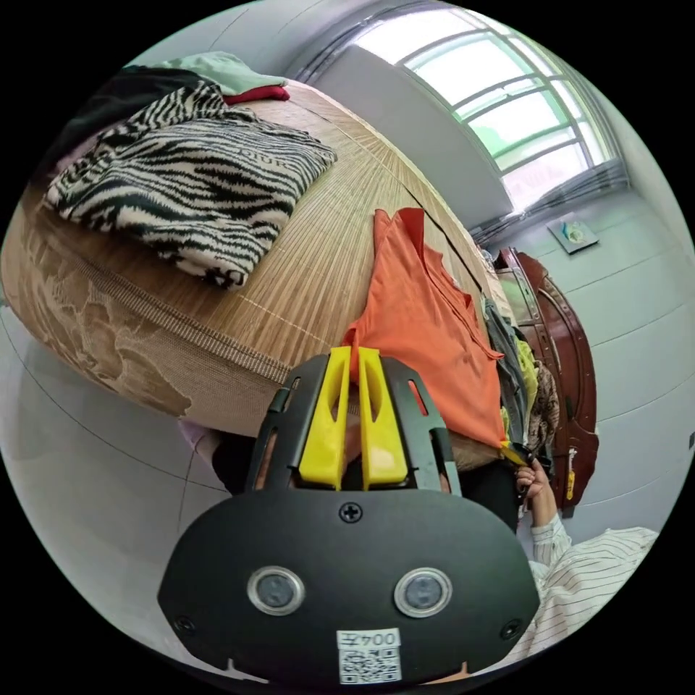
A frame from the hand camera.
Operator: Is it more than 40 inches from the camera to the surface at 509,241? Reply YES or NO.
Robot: YES
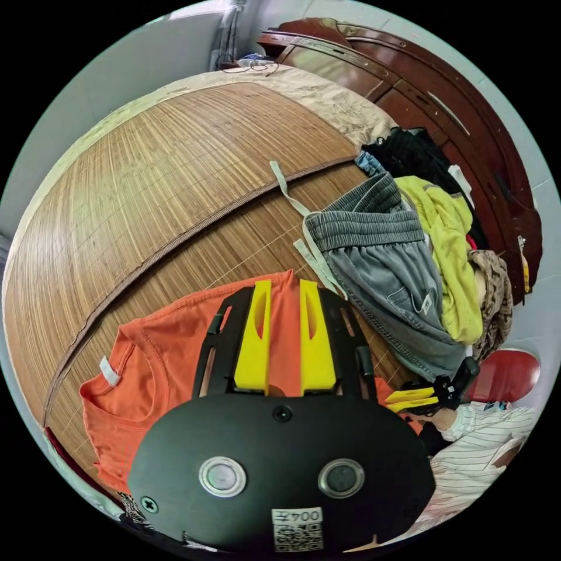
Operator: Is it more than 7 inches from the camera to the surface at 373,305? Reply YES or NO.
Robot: YES
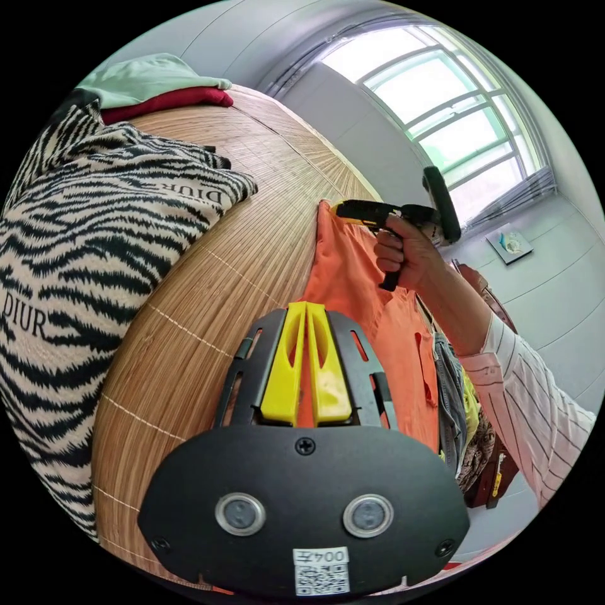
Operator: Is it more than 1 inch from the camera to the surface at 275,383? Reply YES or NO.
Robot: YES
